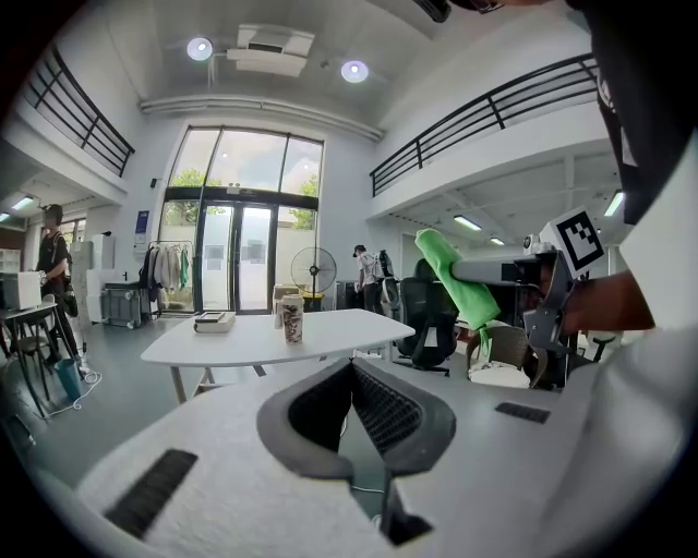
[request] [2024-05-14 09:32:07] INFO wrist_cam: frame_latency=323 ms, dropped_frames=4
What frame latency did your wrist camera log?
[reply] The logged frame latency was 323 ms.
[request] Can you estimate how far point <383, 191> is from point <473, 359> in meters? Round it.
[reply] 3.7 metres
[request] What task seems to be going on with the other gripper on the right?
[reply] Handling a green cloth
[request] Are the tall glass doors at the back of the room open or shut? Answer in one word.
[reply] Shut
[request] Kindly provide the distance between point <459, 199> and the point at <289, 318>. I need it in meters. Round it.
[reply] 3.4 metres
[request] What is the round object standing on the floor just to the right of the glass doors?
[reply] It is a large fan.
